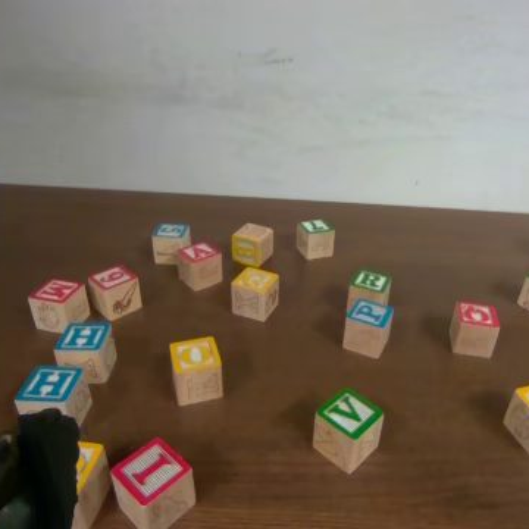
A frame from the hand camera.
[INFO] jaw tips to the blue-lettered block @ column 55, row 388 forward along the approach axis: 155mm
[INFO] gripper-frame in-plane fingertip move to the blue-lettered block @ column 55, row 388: left 157mm, then down 123mm
